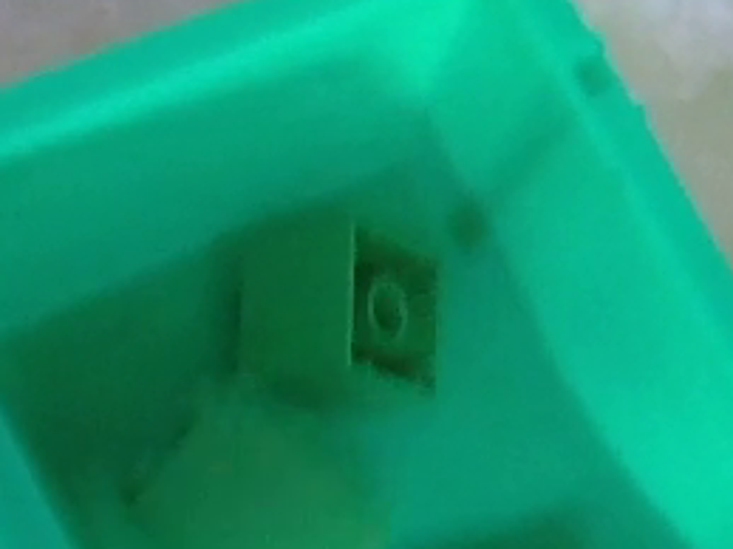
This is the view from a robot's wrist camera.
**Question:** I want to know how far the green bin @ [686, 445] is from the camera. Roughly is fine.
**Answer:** roughly 0.19 meters

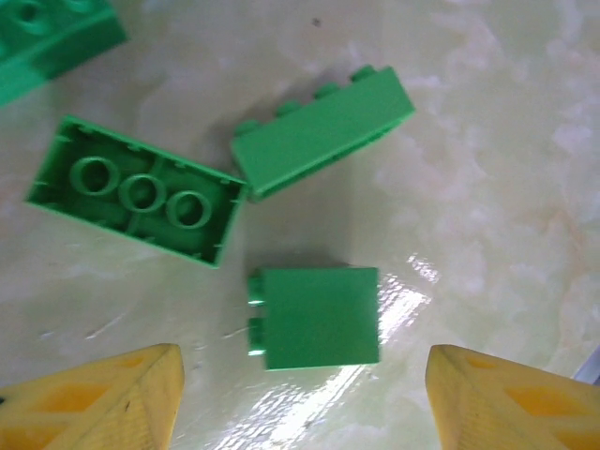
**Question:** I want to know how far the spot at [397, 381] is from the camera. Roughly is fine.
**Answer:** roughly 0.15 meters

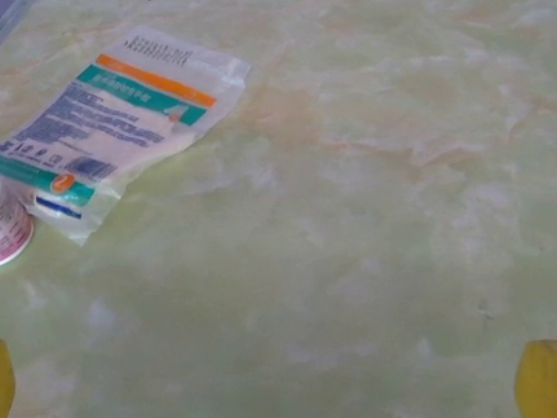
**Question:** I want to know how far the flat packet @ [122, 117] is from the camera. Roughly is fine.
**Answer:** roughly 0.24 meters

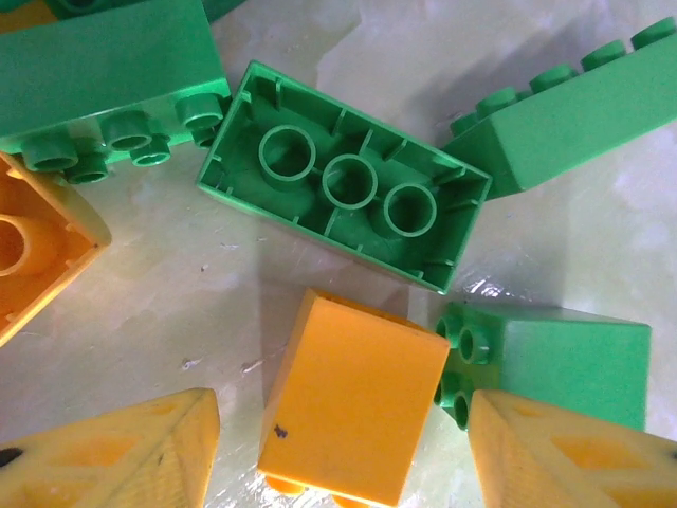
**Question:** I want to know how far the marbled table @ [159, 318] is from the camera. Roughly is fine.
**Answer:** roughly 0.11 meters

